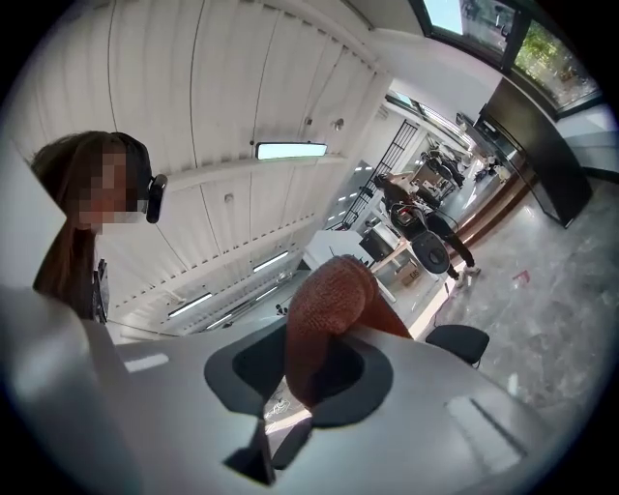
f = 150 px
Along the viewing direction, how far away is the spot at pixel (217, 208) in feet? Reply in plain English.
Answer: Depth: 6.9 ft.
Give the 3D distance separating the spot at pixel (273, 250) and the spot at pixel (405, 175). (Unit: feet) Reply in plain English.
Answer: It's about 13.1 ft.
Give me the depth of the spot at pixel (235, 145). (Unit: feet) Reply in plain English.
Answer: Close to 5.1 ft.
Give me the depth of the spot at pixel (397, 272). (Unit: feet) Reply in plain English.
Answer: 8.9 ft or so.
